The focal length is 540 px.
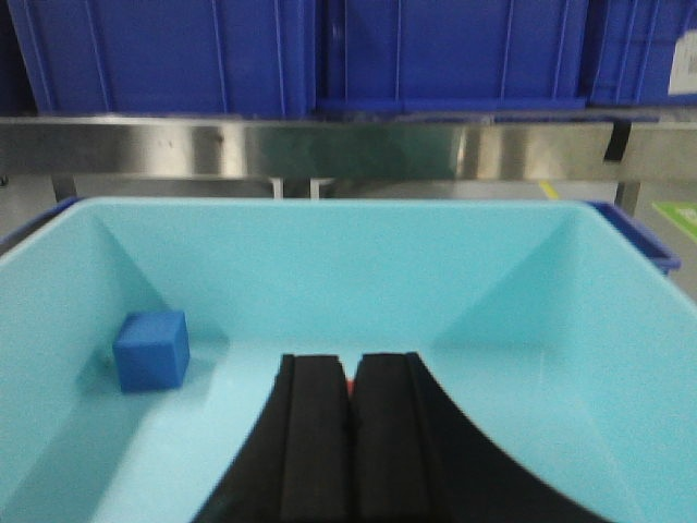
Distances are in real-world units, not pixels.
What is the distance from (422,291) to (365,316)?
0.043 metres

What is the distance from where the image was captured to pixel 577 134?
54.5 centimetres

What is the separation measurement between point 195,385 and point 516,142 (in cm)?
39.3

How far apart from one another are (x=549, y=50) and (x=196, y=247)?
56.1 centimetres

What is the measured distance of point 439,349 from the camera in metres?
0.370

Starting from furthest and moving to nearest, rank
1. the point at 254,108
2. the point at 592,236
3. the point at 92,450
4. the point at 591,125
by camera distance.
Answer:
the point at 254,108 → the point at 591,125 → the point at 592,236 → the point at 92,450

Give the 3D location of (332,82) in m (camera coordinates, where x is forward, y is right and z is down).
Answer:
(0.712, -0.022, -0.213)

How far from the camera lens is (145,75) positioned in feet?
1.981

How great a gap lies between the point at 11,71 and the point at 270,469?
731mm

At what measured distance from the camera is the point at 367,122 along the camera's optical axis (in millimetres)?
557

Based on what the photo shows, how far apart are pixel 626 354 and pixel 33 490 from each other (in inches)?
11.89

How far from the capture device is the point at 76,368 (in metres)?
0.320

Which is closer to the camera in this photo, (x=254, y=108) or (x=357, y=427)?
(x=357, y=427)

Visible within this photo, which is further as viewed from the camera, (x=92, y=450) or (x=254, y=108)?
(x=254, y=108)

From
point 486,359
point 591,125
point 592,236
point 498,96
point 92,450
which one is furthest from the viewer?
point 498,96

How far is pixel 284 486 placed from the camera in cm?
7.3

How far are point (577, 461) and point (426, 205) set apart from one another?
0.165 metres

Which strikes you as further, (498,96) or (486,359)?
(498,96)

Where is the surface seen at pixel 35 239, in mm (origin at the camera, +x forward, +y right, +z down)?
(295, -171, -2)

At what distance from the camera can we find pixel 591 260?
316mm

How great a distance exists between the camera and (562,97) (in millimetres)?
724

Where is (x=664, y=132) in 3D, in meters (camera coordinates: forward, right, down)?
(0.541, 0.315, -0.110)

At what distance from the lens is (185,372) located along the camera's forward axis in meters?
0.344
